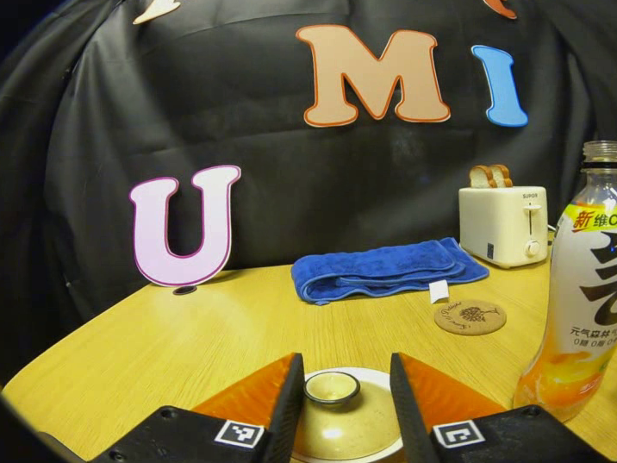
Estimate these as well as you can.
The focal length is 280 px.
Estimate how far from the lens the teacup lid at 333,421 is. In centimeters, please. Roughly 9.5 centimeters.
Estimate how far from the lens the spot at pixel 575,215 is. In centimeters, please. Roughly 7.8 centimeters.
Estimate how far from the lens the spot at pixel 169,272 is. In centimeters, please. Roughly 56.6 centimeters.
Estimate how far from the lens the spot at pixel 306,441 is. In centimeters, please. Roughly 8.7 centimeters.
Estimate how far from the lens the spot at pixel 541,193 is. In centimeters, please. Roughly 32.2 centimeters.
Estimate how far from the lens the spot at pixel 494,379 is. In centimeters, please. Roughly 15.3 centimeters.
